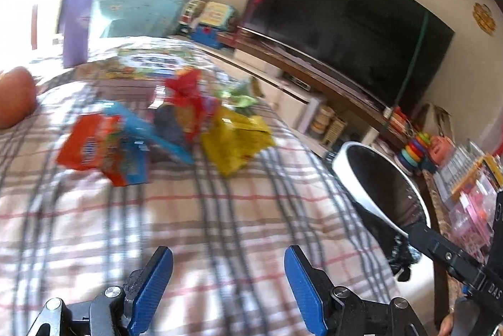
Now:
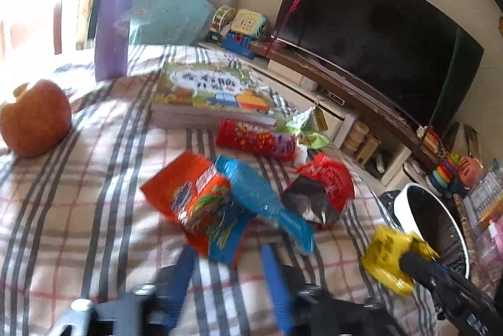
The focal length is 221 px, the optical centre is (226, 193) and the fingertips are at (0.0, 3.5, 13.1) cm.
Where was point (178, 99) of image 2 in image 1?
[122, 75]
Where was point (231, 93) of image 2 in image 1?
[171, 69]
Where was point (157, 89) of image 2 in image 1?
[108, 70]
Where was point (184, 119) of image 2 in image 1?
[125, 90]
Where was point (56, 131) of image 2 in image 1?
[24, 105]
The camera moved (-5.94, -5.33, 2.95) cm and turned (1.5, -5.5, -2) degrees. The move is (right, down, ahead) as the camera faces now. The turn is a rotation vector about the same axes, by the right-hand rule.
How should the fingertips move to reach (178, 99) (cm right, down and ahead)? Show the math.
Match in image 1: (122, 75)
Lens distortion: too large to triangulate
Depth by eye ≈ 24.6 cm
Right of the camera ≈ -5.8 cm
Down from the camera ≈ -11.3 cm
From the fingertips = (right, down, depth) - fingertips = (-5.8, -11.3, 24.6) - (0.0, 3.5, 13.1) = (-5.8, -14.8, 11.5) cm
Between the fingers? no
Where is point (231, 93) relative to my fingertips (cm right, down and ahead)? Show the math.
Match in image 1: (171, 69)
Lens distortion: too large to triangulate
Depth by eye ≈ 29.2 cm
Right of the camera ≈ 0.7 cm
Down from the camera ≈ -14.2 cm
From the fingertips = (right, down, depth) - fingertips = (0.7, -14.2, 29.2) - (0.0, 3.5, 13.1) = (0.7, -17.7, 16.1) cm
Between the fingers? no
